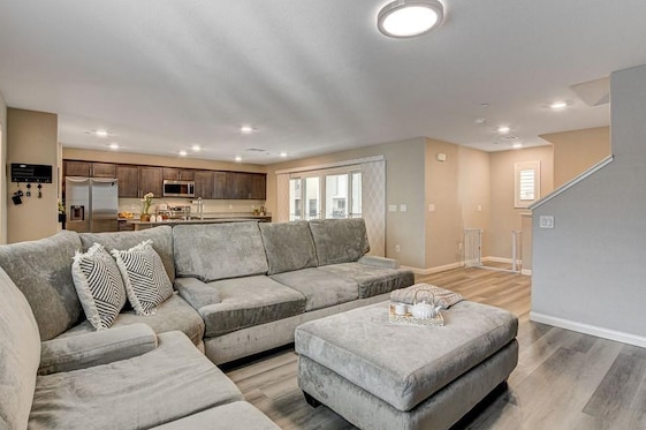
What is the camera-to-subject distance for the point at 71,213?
653cm

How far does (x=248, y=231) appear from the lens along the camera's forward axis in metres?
3.41

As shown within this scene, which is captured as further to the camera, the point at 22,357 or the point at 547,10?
the point at 547,10

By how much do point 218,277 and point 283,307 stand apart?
2.45 feet

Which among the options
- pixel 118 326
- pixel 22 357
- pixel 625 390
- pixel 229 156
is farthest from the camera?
pixel 229 156

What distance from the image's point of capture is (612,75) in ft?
9.62

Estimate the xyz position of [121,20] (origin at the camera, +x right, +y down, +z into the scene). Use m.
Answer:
(-1.31, -1.27, 2.09)

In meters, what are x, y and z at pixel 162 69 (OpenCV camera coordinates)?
(-1.42, -1.29, 2.85)

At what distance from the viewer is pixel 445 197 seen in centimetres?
599

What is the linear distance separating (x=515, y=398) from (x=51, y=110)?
571 centimetres

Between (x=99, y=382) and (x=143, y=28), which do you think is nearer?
(x=99, y=382)

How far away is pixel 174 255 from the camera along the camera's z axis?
291cm

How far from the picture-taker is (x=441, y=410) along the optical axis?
1.55m

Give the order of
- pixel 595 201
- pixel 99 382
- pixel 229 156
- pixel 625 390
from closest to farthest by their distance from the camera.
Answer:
pixel 99 382
pixel 625 390
pixel 595 201
pixel 229 156

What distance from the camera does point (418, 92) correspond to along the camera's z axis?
3.40m

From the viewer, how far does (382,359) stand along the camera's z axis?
1.57m

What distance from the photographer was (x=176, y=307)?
7.56 ft

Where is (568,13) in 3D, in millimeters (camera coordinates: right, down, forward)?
(1530, -1259, 1988)

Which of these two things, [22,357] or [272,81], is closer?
[22,357]

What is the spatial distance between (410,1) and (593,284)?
3.10 metres

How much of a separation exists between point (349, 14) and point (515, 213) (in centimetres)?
620

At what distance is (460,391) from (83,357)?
1.79 meters

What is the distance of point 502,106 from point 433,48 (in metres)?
1.91
